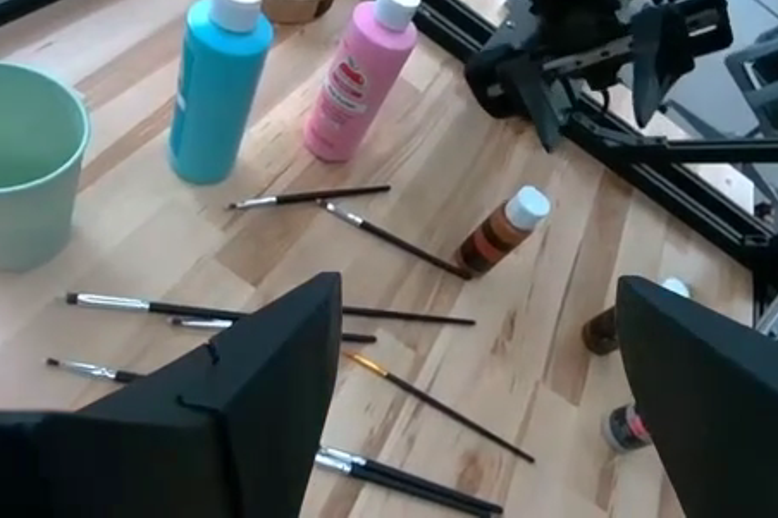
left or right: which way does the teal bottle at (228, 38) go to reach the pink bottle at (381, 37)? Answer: Right
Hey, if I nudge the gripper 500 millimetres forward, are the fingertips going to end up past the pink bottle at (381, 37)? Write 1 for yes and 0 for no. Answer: 1
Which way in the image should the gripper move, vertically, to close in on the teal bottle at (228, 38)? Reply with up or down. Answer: Up
